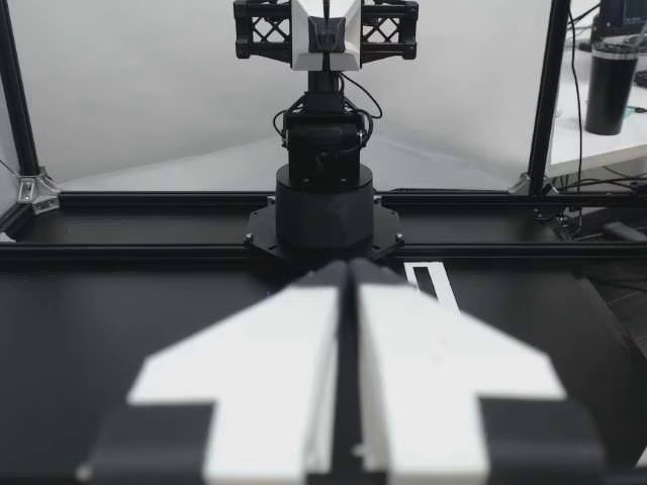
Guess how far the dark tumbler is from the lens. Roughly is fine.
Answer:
approximately 1.16 m
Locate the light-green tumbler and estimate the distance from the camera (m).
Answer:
The camera can't see the light-green tumbler from here.
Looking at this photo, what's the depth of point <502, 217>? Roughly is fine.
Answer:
approximately 0.87 m
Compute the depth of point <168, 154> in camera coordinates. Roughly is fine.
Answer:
approximately 1.00 m
